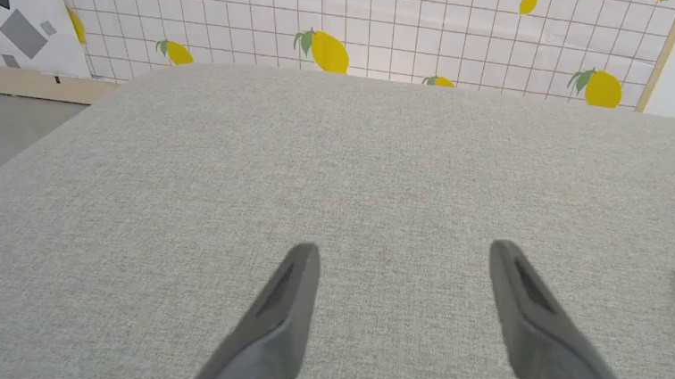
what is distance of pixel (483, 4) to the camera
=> 0.840m
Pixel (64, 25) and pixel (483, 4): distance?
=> 0.891m
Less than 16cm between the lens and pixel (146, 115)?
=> no
